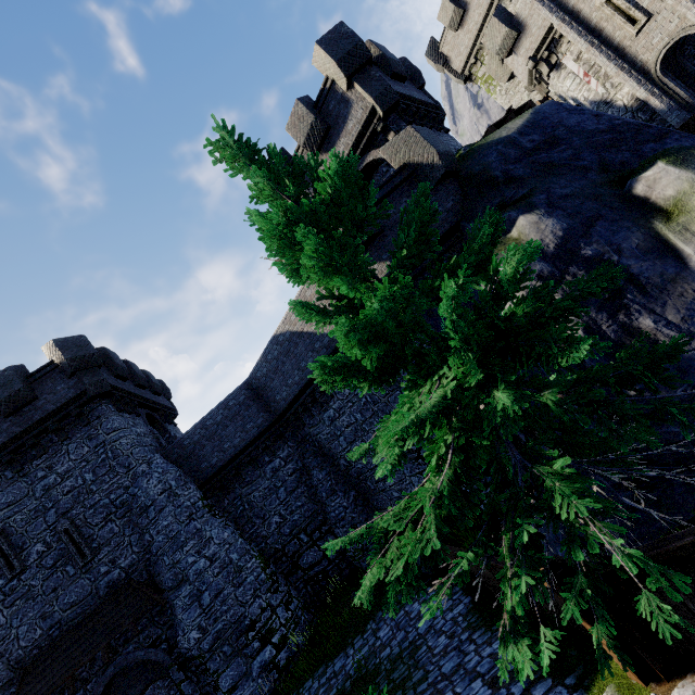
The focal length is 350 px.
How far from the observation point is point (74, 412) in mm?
15664

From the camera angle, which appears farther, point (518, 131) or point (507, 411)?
point (518, 131)

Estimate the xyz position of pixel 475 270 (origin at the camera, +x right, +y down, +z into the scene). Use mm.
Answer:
(1862, -1117, 5070)

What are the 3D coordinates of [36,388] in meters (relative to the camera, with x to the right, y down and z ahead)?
(-13.99, 1.83, 15.62)

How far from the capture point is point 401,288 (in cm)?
456

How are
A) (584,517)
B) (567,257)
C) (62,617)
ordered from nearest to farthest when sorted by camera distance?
(584,517) < (567,257) < (62,617)

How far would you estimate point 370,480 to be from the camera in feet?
52.4

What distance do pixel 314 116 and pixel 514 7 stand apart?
19462mm

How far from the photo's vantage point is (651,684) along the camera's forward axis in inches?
147

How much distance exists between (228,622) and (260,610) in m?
1.21

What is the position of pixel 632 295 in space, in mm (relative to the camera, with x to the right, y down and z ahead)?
(5922, -1072, 7219)

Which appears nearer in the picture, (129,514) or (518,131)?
(518,131)

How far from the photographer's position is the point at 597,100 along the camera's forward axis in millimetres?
19125

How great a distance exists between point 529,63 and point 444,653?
89.9 feet

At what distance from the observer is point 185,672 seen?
13.7 metres

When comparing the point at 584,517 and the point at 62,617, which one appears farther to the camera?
the point at 62,617

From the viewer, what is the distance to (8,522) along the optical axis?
1441cm

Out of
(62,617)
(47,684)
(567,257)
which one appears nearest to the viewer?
(567,257)

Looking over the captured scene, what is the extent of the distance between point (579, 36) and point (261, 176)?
21.4 metres

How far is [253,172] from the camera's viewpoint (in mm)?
6684

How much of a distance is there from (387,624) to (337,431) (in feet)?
23.8

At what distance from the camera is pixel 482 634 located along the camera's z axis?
23.1 feet

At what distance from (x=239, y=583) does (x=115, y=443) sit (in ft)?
27.1
